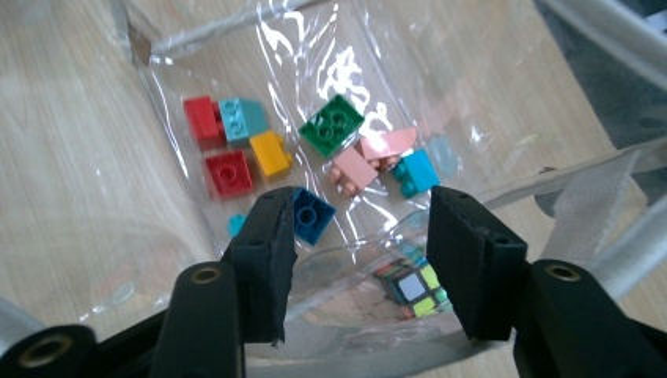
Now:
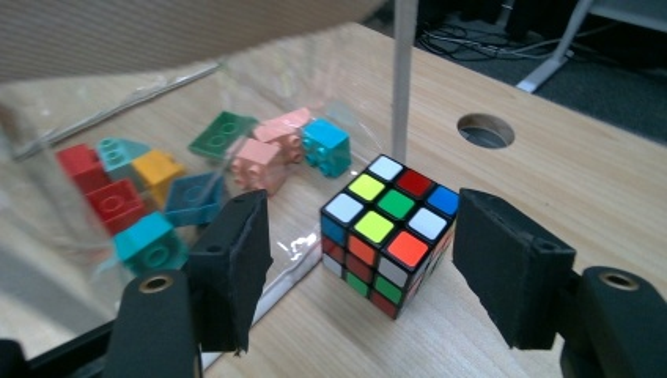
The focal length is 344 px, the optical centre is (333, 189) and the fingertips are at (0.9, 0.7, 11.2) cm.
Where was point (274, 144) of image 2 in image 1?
[374, 164]
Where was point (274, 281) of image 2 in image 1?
[337, 280]
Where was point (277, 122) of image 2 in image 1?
[385, 138]
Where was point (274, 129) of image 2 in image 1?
[379, 148]
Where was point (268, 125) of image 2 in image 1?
[375, 139]
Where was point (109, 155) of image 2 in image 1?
[231, 123]
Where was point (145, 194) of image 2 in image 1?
[258, 182]
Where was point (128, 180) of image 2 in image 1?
[243, 152]
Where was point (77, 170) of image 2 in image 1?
[202, 132]
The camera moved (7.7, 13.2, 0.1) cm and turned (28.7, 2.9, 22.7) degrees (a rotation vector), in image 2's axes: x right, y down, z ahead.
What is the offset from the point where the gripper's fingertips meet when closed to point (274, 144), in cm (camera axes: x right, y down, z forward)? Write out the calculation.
In image 1: (374, 164)
Lens distortion: small
Corrected for the turn = (374, 164) rotated by (-28.7, -2.9, -22.7) degrees = (382, 328)
Disparity in y = 328 - 144 = 184 px
Pixels from centre = 328 - 189 = 139 px
Depth = (focal length · move down - pixels from centre · move ahead) / disparity = (344 · 13.2 - 139 · 0.1) / 184 = (4540.8 - 13.9) / 184 = 4526.9 / 184 = 24.6 cm
Right of the camera = (x - centre x) · depth / focal length = (274 - 333) · 24.6 / 344 = -4.2 cm
Down from the camera = (y - centre y) · depth / focal length = (144 - 189) · 24.6 / 344 = -3.2 cm
Offset = (right, down, depth) - fingertips = (-4.2, -3.2, 24.6) - (0.9, 0.7, 11.2) = (-5.1, -3.9, 13.4) cm
Between the fingers? no
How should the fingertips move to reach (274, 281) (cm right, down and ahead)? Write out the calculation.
In image 1: (337, 280)
Lens distortion: small
Corrected for the turn = (337, 280) rotated by (-28.7, -2.9, -22.7) degrees = (406, 500)
Disparity in y = 500 - 281 = 219 px
Pixels from centre = 500 - 189 = 311 px
Depth = (focal length · move down - pixels from centre · move ahead) / disparity = (344 · 13.2 - 311 · 0.1) / 219 = (4540.8 - 31.1) / 219 = 4509.7 / 219 = 20.6 cm
Right of the camera = (x - centre x) · depth / focal length = (274 - 333) · 20.6 / 344 = -3.5 cm
Down from the camera = (y - centre y) · depth / focal length = (281 - 189) · 20.6 / 344 = 5.5 cm
Offset = (right, down, depth) - fingertips = (-3.5, 5.5, 20.6) - (0.9, 0.7, 11.2) = (-4.4, 4.8, 9.4) cm
Between the fingers? no
